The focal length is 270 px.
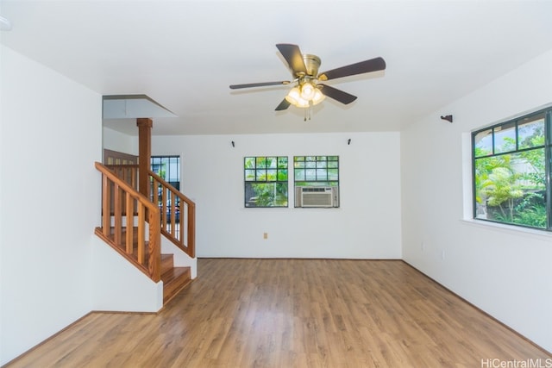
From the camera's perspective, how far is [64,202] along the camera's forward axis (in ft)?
8.49

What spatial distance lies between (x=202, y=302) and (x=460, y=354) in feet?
8.36

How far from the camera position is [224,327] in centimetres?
258

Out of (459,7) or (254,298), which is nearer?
(459,7)

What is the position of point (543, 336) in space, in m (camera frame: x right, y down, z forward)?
(2.19, 1.25, 2.19)

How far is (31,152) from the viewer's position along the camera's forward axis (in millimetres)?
2256

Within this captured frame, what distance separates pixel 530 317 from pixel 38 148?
14.8 ft

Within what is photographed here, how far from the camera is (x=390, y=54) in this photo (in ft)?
7.04

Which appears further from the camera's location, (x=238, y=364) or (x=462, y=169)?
(x=462, y=169)

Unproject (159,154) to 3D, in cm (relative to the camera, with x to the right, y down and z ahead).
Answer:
(-234, -59, 540)

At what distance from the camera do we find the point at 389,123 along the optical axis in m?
4.47

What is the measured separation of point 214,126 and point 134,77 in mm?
2000

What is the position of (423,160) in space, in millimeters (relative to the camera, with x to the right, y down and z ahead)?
(2310, -366, 4207)

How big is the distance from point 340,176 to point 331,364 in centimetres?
356

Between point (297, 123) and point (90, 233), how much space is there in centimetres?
321

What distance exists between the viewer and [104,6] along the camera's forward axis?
5.20 feet

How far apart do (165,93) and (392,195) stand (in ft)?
13.9

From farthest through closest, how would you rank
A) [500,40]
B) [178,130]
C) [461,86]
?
1. [178,130]
2. [461,86]
3. [500,40]

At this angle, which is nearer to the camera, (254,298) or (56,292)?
(56,292)

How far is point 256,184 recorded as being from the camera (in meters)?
5.29

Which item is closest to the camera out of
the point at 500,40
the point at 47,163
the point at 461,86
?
the point at 500,40

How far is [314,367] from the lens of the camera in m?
2.00

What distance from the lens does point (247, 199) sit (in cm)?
529
